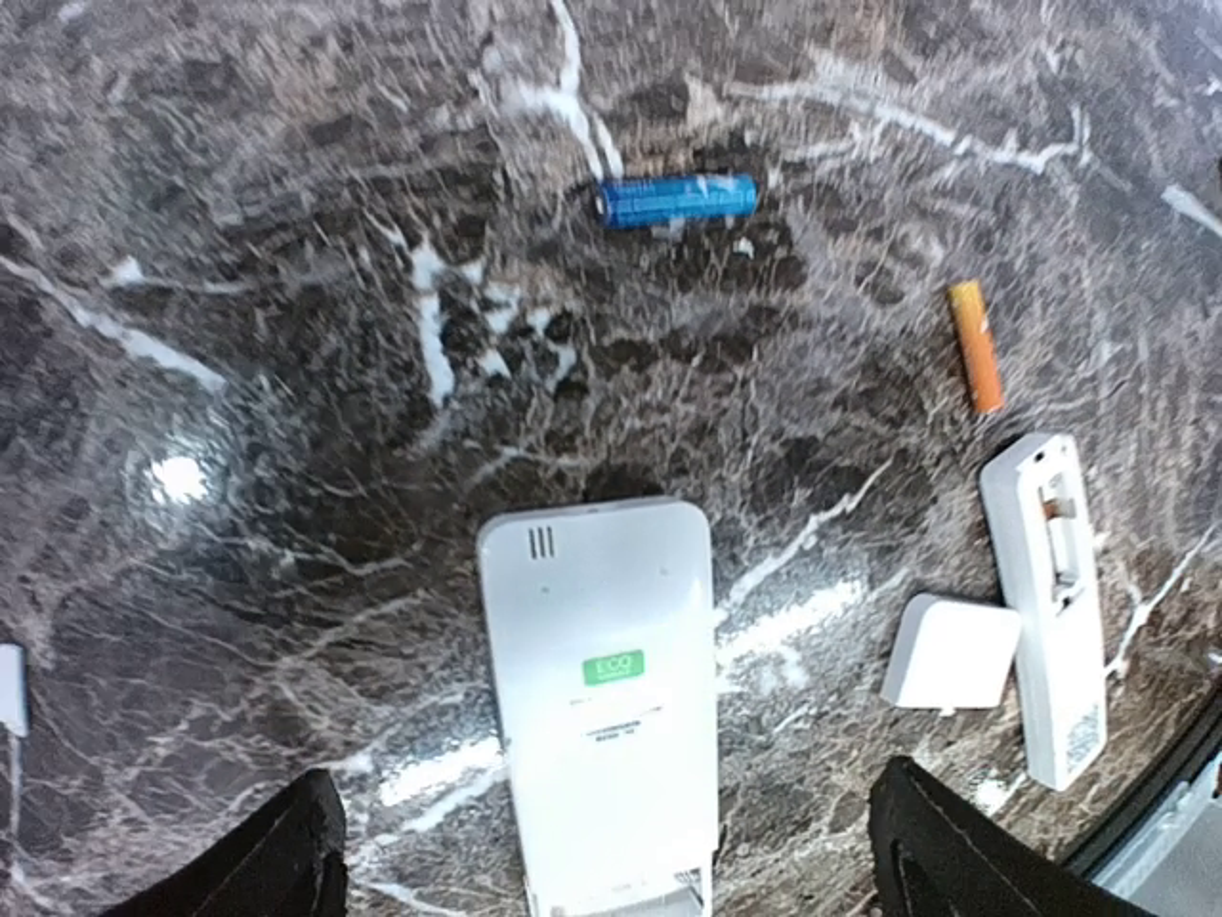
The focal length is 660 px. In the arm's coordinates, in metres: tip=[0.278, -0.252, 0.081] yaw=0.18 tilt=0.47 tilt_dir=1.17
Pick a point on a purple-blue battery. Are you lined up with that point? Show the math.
Purple-blue battery: pixel (631, 201)
Where the gripper would land: (545, 689)
Gap right in the image ~ 0.025 m
Gap up in the image ~ 0.116 m
Image right, in the arm's axes = (cos(yaw), sin(yaw)) = (cos(0.18), sin(0.18)) = (0.984, 0.179)
Image up, in the arm's axes = (-sin(yaw), cos(yaw)) = (-0.179, 0.984)
Move = gap right * image right + gap up * image up = 0.025 * (0.984, 0.179) + 0.116 * (-0.179, 0.984) = (0.004, 0.119) m
Target = tip + move = (0.278, -0.252) + (0.004, 0.119) = (0.282, -0.133) m
Distance to move = sqrt(0.004**2 + 0.119**2) = 0.119 m
Lined up (within 0.02 m)? 0.119 >= 0.02, so no
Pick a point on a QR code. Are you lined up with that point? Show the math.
QR code: pixel (1089, 730)
Where the gripper would land: (545, 689)
Gap right in the image ~ 0.218 m
Gap up in the image ~ -0.063 m
Image right, in the arm's axes = (cos(yaw), sin(yaw)) = (cos(0.18), sin(0.18)) = (0.984, 0.179)
Image up, in the arm's axes = (-sin(yaw), cos(yaw)) = (-0.179, 0.984)
Move = gap right * image right + gap up * image up = 0.218 * (0.984, 0.179) + (-0.063) * (-0.179, 0.984) = (0.226, -0.023) m
Target = tip + move = (0.278, -0.252) + (0.226, -0.023) = (0.504, -0.275) m
Distance to move = sqrt(0.226**2 + (-0.023)**2) = 0.227 m
Lined up (within 0.02 m)? 0.227 >= 0.02, so no
